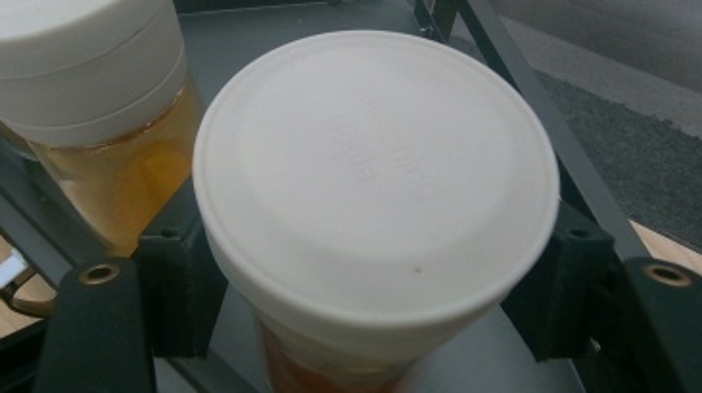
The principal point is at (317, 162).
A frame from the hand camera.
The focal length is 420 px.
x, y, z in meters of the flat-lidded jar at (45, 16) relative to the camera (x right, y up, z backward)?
(-0.054, 0.029, -0.083)
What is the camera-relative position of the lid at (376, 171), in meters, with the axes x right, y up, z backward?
(0.009, -0.001, -0.063)
